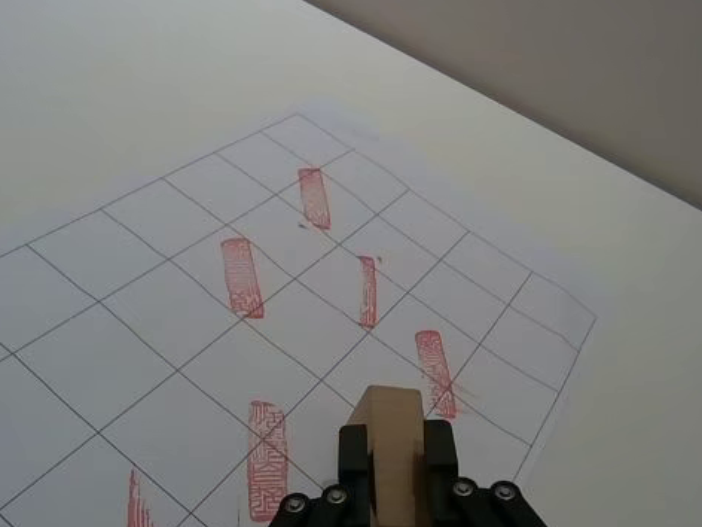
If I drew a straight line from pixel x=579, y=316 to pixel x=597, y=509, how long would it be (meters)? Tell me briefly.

Roughly 0.092 m.

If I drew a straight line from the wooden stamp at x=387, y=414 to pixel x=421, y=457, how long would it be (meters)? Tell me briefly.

Roughly 0.016 m.

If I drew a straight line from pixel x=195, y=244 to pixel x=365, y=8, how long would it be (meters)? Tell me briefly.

Roughly 0.259 m.

